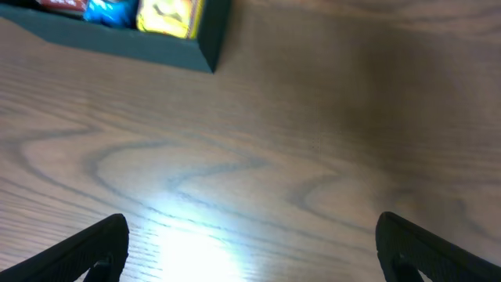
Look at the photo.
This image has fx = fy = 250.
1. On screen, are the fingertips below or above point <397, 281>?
Above.
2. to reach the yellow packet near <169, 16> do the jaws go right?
No.
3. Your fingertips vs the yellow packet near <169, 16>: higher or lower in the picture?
Lower.
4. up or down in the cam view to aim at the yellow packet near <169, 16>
Up.
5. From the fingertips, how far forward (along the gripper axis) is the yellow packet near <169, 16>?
160 mm.
